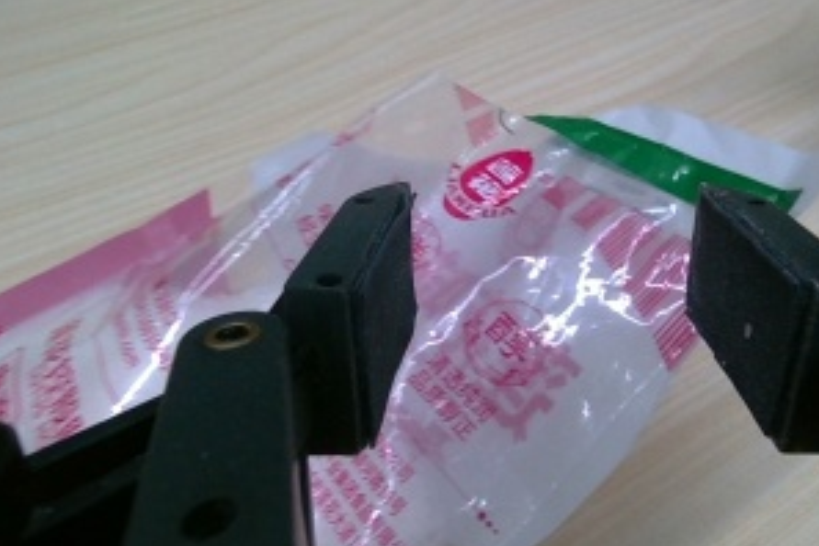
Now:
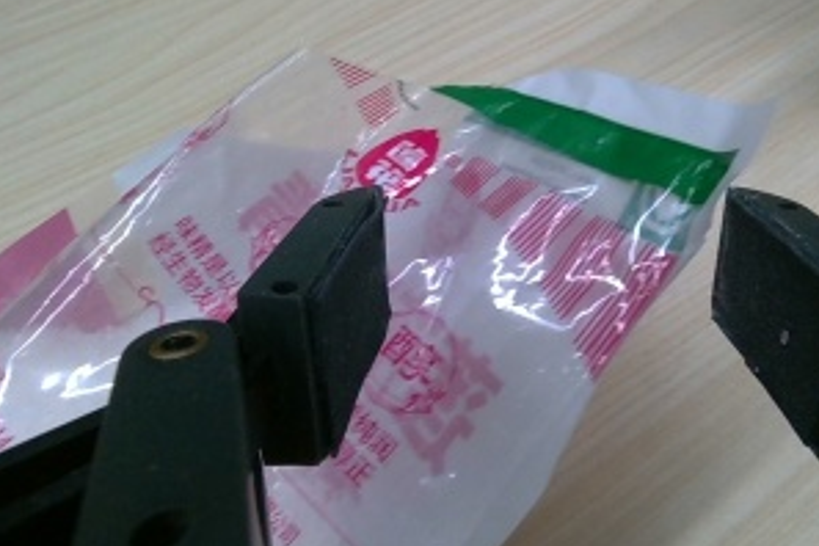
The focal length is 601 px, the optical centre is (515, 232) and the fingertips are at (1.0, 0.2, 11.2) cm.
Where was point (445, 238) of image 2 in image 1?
[540, 242]
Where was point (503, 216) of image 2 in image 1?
[592, 228]
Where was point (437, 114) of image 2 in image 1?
[530, 138]
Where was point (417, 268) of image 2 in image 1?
[519, 265]
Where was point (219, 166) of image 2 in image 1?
[357, 165]
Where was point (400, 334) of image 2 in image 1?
[501, 319]
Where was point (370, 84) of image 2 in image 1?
[478, 109]
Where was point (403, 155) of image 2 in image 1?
[502, 170]
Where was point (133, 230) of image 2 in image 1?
[286, 210]
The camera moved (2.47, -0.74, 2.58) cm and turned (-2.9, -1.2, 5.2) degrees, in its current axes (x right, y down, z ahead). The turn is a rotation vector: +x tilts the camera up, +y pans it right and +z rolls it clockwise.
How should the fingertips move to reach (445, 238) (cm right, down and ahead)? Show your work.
In image 1: (540, 242)
Lens distortion: small
Without the rotation = (540, 242) rotated by (2.9, 1.2, -5.2) degrees = (552, 209)
Disparity in x = 552 − 445 = 107 px
Pixels from centre = 552 − 515 = 37 px
Depth = (focal length × move right − pixels from centre × move ahead) / disparity = (601 × 2.47 − 37 × 2.58) / 107 = (1484.47 − 95.46) / 107 = 1389.01 / 107 = 13.0 cm
Right of the camera = (x − centre x) × depth / focal length = (445 − 515) × 13.0 / 601 = -1.5 cm
Down from the camera = (y − centre y) × depth / focal length = (238 − 232) × 13.0 / 601 = 0.1 cm
From the fingertips = (right, down, depth) − fingertips = (-1.5, 0.1, 13.0) − (1.0, 0.2, 11.2) = (-2.5, -0.1, 1.8) cm
Between the fingers? no
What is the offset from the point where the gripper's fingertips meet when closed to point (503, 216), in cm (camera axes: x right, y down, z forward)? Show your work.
In image 1: (592, 228)
Lens distortion: small
Without the rotation = (592, 228) rotated by (2.9, 1.2, -5.2) degrees = (603, 190)
Disparity in x = 603 − 503 = 100 px
Pixels from centre = 603 − 515 = 88 px
Depth = (focal length × move right − pixels from centre × move ahead) / disparity = (601 × 2.47 − 88 × 2.58) / 100 = (1484.47 − 227.04) / 100 = 1257.43 / 100 = 12.6 cm
Right of the camera = (x − centre x) × depth / focal length = (503 − 515) × 12.6 / 601 = -0.3 cm
Down from the camera = (y − centre y) × depth / focal length = (216 − 232) × 12.6 / 601 = -0.3 cm
From the fingertips = (right, down, depth) − fingertips = (-0.3, -0.3, 12.6) − (1.0, 0.2, 11.2) = (-1.3, -0.5, 1.4) cm
Between the fingers? maybe
